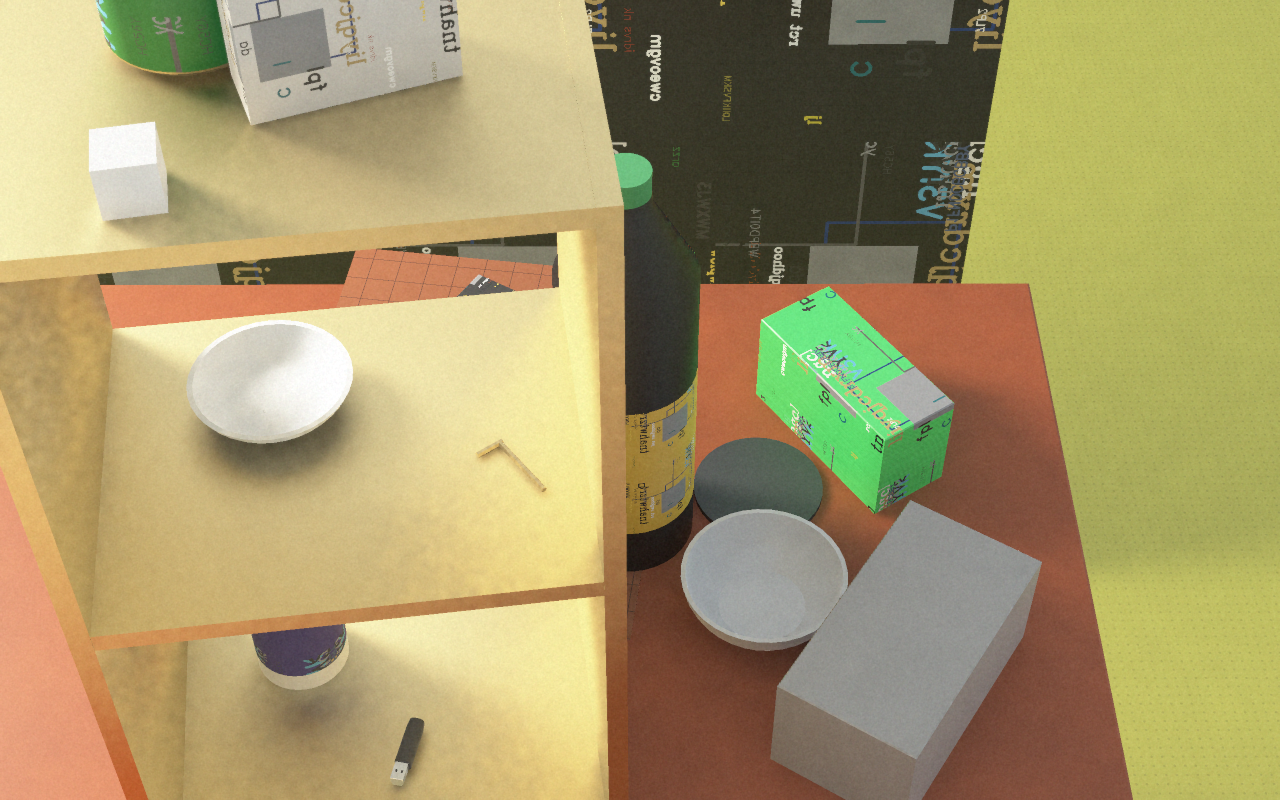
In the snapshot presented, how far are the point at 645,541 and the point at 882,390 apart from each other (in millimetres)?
189

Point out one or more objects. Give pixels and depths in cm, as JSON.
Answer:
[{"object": "box", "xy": [903, 659], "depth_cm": 112.8}, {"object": "bowl", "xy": [269, 381], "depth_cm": 103.1}]

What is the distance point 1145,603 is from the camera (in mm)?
2174

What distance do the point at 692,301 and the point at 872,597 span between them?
0.212 m

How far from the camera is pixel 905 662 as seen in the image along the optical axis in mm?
1127

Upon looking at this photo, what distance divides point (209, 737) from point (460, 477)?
0.299 m

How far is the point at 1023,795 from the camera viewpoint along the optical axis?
1158mm

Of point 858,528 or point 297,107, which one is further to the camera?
point 858,528

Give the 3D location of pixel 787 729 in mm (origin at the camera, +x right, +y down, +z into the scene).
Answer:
(88, 196, 1141)

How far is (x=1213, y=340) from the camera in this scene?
8.060ft

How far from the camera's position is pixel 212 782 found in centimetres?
115.0

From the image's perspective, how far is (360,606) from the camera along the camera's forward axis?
0.934m

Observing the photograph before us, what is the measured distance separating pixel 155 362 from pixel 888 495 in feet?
1.672

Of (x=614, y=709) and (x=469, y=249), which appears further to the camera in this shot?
(x=469, y=249)

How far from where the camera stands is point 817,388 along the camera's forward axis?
129.8 cm

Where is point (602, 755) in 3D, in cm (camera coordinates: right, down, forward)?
(-2.2, 20.8, 111.7)

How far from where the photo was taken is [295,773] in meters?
1.154

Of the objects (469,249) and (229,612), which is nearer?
(229,612)
